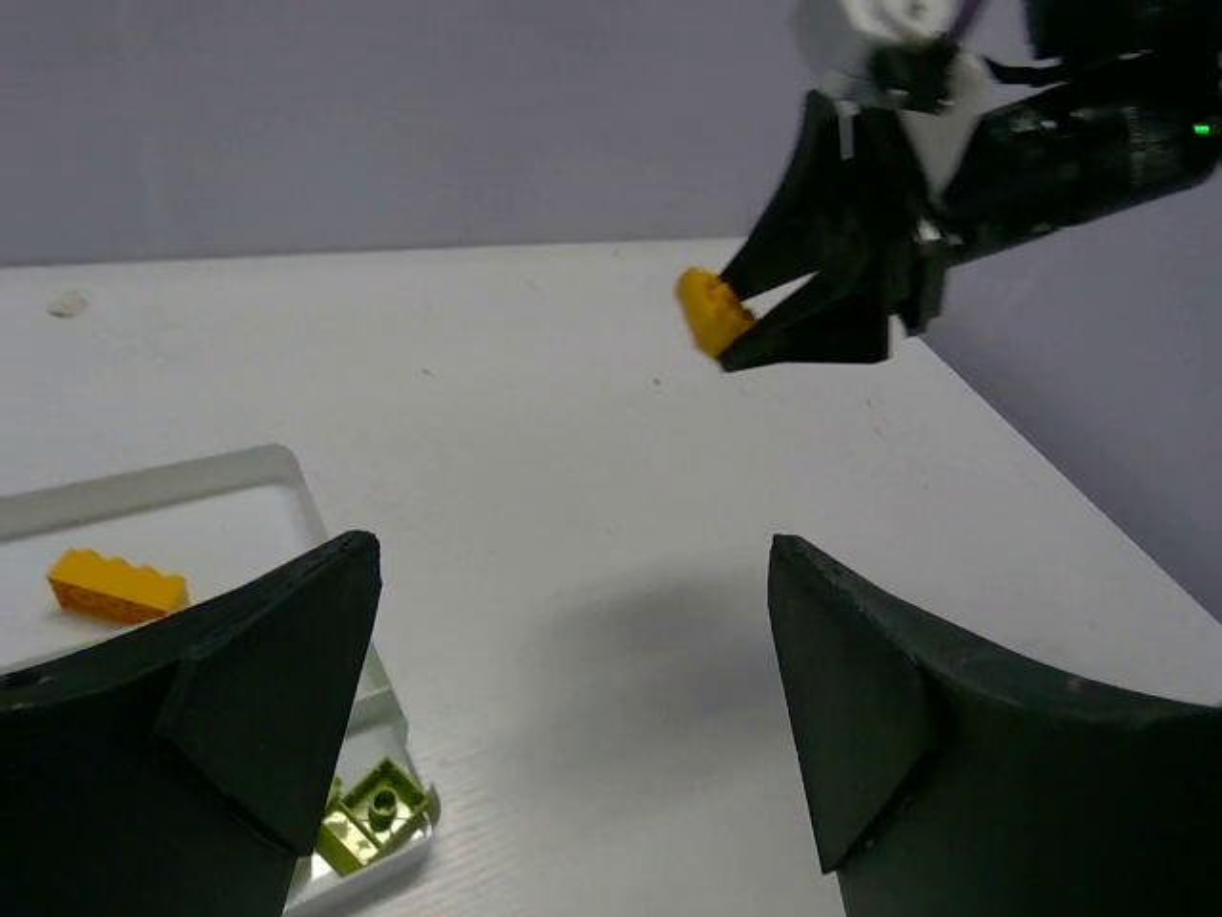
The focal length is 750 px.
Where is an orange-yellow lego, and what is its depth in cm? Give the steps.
Location: (90, 583)
Edges: (109, 619), (125, 560)
Size in the image = sqrt((125 - 109)^2 + (619 - 560)^2) = 61 px
Physical size ≈ 3.3 cm
Distance = focal length * physical size / size in the image = 750 * 3.3 / 61 = 40.6 cm
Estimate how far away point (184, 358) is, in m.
0.551
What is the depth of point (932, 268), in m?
0.292
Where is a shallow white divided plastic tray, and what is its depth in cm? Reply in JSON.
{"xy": [218, 520], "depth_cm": 46.8}
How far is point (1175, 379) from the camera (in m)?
0.724
